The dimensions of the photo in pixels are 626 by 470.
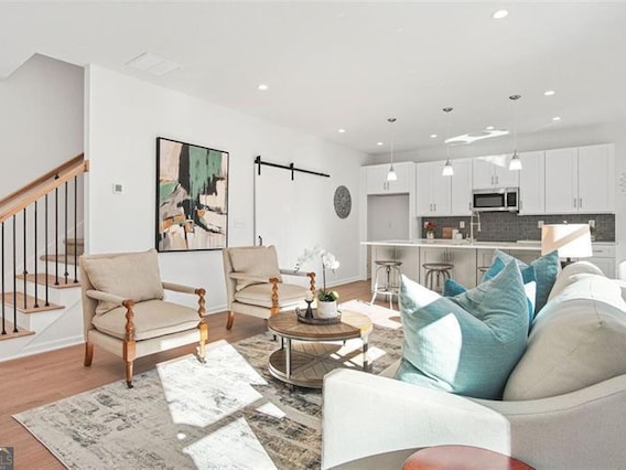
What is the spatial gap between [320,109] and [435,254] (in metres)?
2.71

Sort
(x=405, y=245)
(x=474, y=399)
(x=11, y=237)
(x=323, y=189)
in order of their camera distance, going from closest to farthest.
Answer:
(x=474, y=399), (x=11, y=237), (x=405, y=245), (x=323, y=189)

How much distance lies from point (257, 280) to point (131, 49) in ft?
8.41

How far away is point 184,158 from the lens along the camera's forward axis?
4.59 m

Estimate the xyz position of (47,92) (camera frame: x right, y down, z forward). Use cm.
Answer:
(-344, -185, 469)

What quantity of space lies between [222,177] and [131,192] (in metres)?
1.29

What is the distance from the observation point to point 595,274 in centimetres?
216

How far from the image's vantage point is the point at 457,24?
312 centimetres

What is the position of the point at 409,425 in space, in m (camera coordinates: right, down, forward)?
(0.29, 0.57, 1.13)

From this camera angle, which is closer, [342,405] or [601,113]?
[342,405]

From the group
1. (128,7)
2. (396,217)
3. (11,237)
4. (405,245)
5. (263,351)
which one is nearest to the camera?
(128,7)

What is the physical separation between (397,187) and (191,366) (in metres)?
6.02

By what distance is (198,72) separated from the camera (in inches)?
157

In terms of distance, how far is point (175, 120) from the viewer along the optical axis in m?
4.55

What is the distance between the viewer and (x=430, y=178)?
25.1 feet

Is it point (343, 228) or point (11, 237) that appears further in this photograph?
point (343, 228)

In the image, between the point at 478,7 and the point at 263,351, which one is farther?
the point at 263,351

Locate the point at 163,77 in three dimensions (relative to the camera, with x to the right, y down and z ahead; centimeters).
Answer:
(-167, -176, 410)

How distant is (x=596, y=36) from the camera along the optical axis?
3387mm

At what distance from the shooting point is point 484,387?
48.0 inches

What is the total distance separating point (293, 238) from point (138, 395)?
13.6 feet

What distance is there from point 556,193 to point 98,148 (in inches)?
274

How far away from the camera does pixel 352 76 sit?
4166 mm
